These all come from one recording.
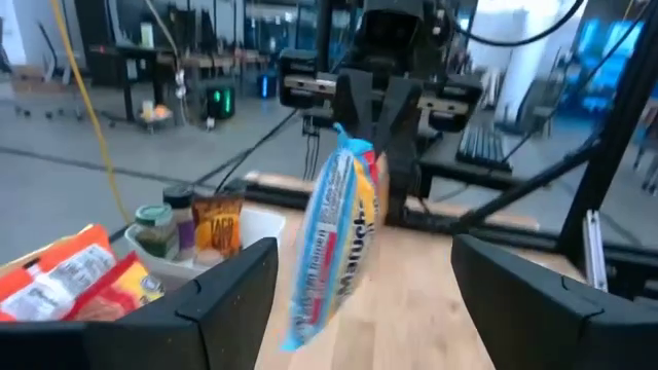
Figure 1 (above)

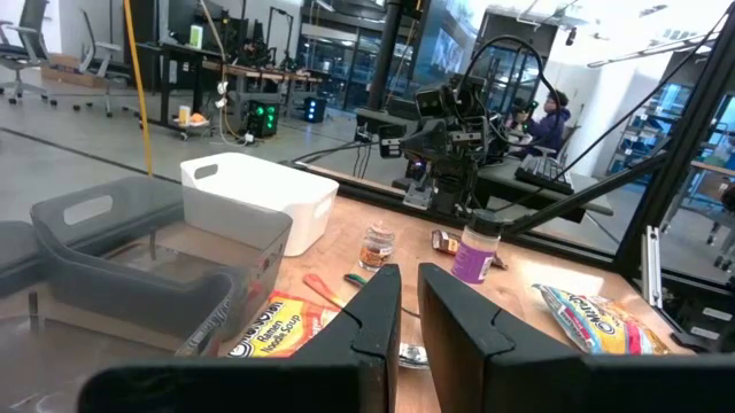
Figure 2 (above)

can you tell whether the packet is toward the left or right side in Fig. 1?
Left.

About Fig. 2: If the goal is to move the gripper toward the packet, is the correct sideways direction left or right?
Right.

